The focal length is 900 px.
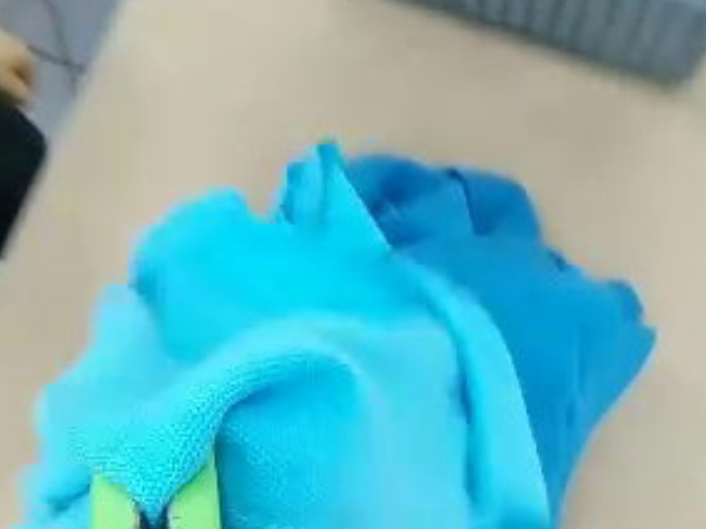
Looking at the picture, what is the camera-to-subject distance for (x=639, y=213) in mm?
597

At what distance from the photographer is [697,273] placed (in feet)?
1.92

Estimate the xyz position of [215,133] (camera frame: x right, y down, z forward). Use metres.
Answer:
(-0.096, -0.093, 0.633)

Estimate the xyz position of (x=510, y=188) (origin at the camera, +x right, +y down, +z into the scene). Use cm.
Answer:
(10.1, -4.8, 57.4)

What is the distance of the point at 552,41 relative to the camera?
0.62 meters

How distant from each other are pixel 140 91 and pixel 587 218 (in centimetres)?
33.1

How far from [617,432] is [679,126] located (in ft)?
0.70

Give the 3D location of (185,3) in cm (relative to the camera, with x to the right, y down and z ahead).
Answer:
(-12.3, -19.7, 65.7)

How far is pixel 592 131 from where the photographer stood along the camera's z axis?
611mm

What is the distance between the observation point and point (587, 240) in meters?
0.60

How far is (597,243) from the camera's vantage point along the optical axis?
0.59m

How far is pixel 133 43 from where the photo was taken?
65.3 centimetres

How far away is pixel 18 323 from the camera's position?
2.014 feet

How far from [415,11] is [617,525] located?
381 millimetres

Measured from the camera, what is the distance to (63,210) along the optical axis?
2.065 ft

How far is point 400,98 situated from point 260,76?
102 millimetres
